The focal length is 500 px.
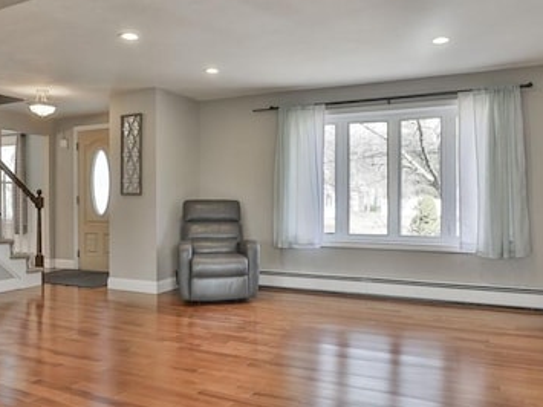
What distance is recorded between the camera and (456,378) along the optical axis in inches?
121

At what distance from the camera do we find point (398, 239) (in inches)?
220

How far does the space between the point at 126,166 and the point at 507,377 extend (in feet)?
15.1

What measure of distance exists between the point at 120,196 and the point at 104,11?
3069mm

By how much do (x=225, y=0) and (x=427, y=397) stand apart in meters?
2.68

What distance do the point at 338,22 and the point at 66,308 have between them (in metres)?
3.75

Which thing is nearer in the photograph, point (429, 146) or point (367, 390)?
point (367, 390)

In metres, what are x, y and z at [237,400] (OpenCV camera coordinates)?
(-0.19, 1.07, 2.70)

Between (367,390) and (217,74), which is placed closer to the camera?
(367,390)

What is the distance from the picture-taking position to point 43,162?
7.81 m

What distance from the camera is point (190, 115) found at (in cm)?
649

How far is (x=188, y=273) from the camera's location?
5156 mm

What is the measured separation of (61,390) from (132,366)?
0.52 m

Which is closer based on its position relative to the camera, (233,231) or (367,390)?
(367,390)

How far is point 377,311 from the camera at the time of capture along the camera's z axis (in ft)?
16.1

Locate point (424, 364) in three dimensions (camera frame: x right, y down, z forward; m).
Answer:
(1.00, 1.06, 3.32)

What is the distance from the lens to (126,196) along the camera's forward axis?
602 centimetres

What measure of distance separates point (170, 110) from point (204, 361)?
3.61 meters

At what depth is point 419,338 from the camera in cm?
394

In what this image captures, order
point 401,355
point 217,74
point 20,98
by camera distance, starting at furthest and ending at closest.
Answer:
point 20,98
point 217,74
point 401,355

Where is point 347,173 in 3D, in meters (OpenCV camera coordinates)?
(0.89, -0.35, 5.92)

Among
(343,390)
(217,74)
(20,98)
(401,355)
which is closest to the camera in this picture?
(343,390)

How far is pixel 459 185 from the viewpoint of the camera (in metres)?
5.23
